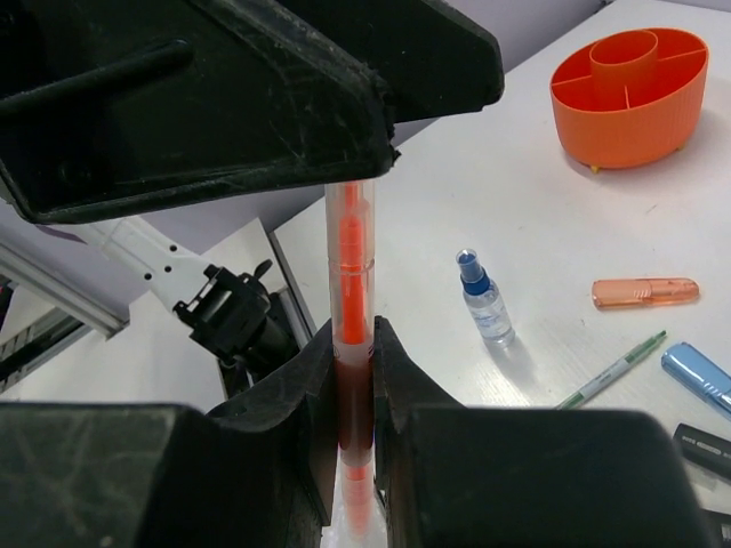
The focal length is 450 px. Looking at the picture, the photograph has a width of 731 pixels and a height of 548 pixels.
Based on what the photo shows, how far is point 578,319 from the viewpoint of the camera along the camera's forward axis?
0.428m

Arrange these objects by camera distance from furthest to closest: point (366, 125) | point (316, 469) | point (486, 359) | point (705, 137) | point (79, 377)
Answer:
point (79, 377) > point (705, 137) > point (486, 359) > point (316, 469) > point (366, 125)

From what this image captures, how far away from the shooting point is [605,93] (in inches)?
18.59

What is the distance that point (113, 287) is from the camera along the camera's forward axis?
72.7cm

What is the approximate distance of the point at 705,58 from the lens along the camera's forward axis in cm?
43.4

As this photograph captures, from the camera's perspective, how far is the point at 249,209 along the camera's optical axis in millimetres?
749

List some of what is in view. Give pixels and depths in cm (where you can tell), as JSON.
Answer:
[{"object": "blue-capped clear bottle", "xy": [484, 304]}, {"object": "black highlighter", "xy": [703, 448], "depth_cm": 31.7}, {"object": "thin green pen", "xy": [611, 371], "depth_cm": 38.0}, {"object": "orange core", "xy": [351, 274], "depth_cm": 9.0}]

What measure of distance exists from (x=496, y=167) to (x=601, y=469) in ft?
2.010

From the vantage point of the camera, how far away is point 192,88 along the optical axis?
2.86 inches

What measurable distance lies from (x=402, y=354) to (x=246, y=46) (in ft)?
0.239

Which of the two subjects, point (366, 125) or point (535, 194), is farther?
point (535, 194)

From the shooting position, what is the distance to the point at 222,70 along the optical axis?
0.068 metres

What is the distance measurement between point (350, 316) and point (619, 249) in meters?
0.440

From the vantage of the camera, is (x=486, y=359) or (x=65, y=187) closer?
(x=65, y=187)

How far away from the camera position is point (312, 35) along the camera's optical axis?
0.205 ft

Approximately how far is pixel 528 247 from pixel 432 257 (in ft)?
0.374

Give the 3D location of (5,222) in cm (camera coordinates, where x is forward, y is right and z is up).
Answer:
(60.9, -50.9, 6.7)

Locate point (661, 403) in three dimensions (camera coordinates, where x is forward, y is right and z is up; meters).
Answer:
(0.355, 0.230, -0.107)
